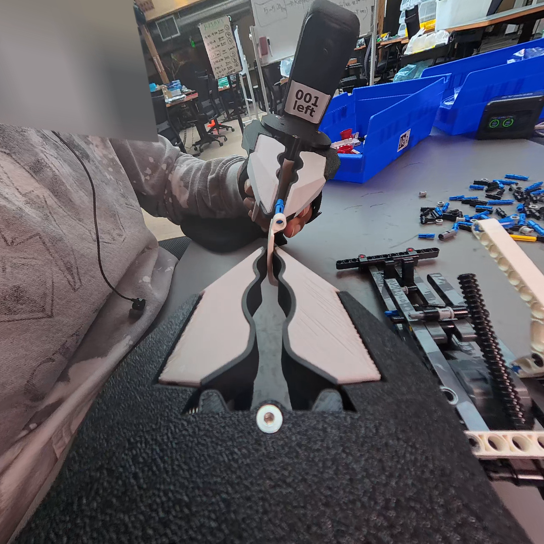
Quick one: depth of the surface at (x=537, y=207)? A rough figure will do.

26 centimeters

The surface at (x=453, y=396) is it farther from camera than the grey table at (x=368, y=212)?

no

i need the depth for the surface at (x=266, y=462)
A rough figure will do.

5 centimeters

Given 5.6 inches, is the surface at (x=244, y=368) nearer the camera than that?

yes

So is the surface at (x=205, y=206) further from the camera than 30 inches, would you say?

no

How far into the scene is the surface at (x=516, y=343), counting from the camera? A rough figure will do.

17 centimeters

